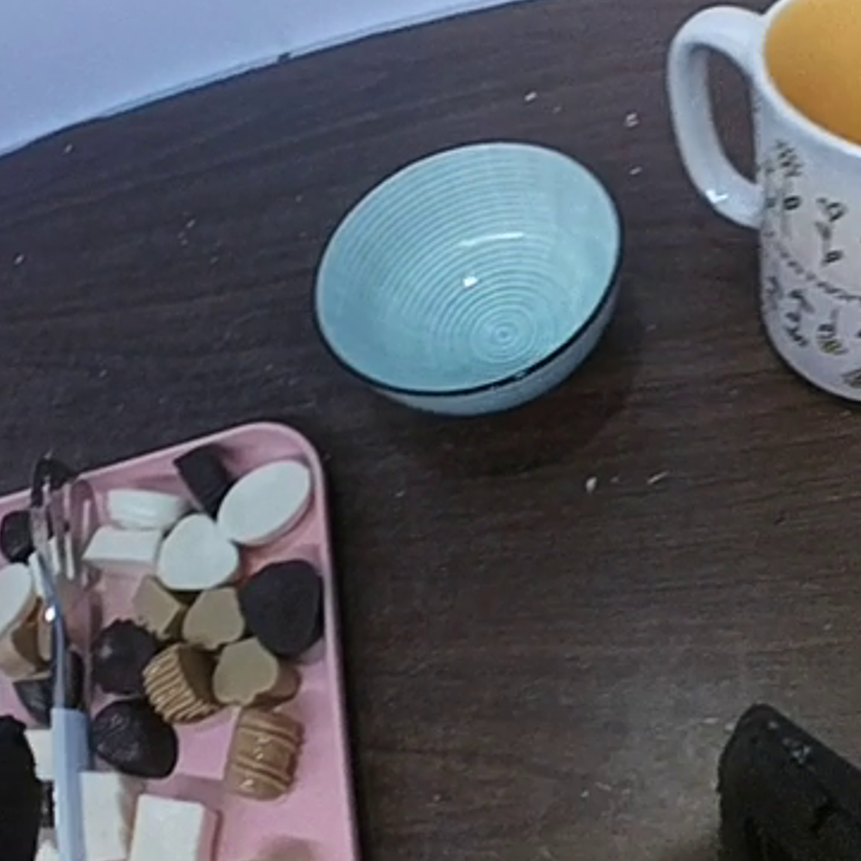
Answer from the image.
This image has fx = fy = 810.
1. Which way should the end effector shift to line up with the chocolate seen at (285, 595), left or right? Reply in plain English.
Going by the photo, left.
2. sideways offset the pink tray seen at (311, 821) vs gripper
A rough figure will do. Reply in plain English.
For the pink tray: 2 cm to the left.
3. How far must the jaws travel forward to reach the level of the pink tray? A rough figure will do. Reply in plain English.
9 cm or so.
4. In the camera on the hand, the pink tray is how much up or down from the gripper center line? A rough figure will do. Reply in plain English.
Looks like 15 cm down.
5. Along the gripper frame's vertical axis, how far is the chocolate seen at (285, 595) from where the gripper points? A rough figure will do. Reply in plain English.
Move 10 cm down.
